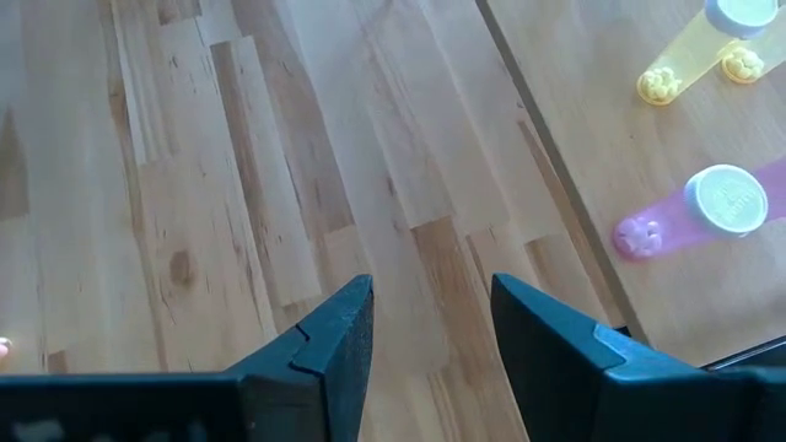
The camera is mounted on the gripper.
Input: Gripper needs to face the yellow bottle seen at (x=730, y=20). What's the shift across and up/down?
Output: right: 5.1 in and up: 3.0 in
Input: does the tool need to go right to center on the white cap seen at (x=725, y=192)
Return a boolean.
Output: true
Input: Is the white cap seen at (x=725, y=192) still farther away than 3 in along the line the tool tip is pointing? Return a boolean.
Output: false
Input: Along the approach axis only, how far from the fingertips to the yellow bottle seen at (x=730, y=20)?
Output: 3.6 in
